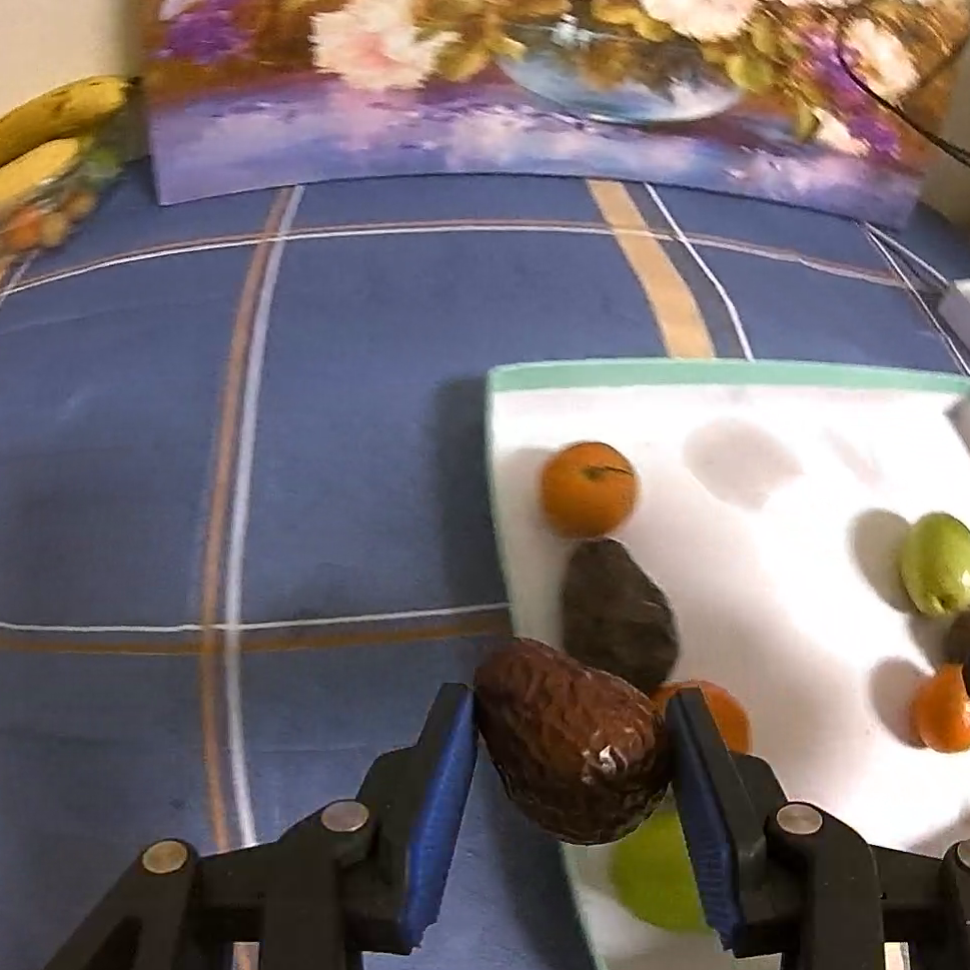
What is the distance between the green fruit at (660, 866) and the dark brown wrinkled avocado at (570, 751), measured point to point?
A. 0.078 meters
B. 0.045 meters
A
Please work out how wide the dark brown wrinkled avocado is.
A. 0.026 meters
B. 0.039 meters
B
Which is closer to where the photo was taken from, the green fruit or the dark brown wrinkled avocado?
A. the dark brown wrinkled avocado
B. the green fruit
A
